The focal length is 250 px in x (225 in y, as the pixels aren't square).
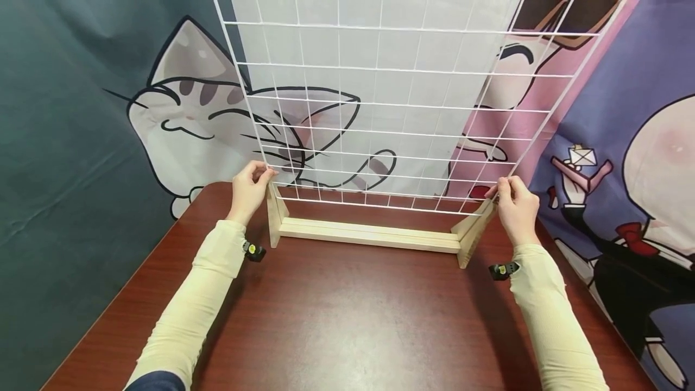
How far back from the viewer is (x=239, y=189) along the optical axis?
457mm

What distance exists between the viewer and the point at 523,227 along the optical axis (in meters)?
0.43

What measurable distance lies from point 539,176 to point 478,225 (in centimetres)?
29.0

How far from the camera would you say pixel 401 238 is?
2.058ft

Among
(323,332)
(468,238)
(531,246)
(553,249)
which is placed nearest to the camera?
(531,246)

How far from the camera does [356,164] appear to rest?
71.5 cm

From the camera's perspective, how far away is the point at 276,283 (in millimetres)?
537

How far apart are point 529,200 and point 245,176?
0.50 meters

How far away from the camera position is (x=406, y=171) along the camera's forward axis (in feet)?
2.31

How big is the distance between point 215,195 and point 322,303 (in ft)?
1.64

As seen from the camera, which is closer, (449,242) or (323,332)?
(323,332)

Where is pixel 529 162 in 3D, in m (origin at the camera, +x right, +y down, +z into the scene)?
(0.474, -0.097, 0.663)

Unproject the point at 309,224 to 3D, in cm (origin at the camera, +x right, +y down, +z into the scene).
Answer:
(-10.0, 7.8, 63.8)

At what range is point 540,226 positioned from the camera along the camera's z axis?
710 mm

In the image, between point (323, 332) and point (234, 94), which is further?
point (234, 94)

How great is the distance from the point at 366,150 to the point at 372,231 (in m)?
0.23

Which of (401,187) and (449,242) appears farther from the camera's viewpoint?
(401,187)

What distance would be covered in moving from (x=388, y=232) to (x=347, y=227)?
10.4cm

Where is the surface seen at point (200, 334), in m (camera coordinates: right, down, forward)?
(-0.209, 0.216, 0.356)

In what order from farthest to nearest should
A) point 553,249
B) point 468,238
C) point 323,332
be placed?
point 553,249
point 468,238
point 323,332

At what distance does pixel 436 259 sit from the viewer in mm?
613

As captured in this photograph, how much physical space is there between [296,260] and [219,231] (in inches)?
8.37

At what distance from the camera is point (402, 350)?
457mm
